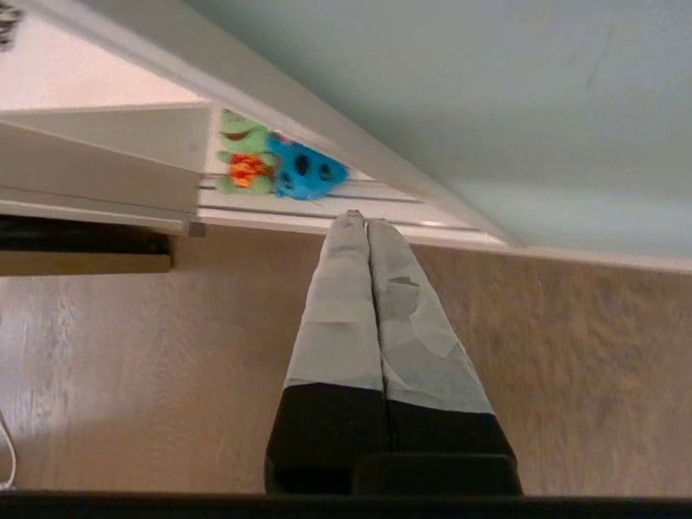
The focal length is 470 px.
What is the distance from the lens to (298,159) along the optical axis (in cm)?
79.3

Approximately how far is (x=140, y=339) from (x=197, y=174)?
468mm

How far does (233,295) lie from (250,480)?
0.423 m

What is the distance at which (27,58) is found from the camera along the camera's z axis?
506mm

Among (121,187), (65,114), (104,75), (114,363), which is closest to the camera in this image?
(104,75)

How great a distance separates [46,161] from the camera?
68.3 centimetres

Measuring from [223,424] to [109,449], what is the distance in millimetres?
404

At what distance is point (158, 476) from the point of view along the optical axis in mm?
1139

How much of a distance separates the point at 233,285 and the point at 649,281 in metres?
0.798

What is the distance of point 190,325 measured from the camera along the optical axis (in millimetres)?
1089

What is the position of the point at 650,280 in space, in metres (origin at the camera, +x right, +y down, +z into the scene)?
(0.488, 0.034, 0.761)

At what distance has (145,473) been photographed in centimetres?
115.7

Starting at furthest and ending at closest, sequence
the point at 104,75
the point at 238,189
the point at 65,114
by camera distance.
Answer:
the point at 238,189, the point at 65,114, the point at 104,75

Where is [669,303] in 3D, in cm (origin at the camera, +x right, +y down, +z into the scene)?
(51.2, 7.0, 75.2)

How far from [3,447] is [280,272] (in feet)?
3.807

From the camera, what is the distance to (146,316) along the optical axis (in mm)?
1145

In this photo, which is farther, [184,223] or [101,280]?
[101,280]

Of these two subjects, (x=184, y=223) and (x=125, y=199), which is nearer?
(x=125, y=199)

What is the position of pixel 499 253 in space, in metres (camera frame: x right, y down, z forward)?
(0.274, -0.011, 0.841)

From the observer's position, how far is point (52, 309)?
1.288m

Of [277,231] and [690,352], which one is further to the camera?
[277,231]

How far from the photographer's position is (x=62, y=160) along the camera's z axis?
70.0 centimetres

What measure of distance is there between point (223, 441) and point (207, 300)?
1.086ft
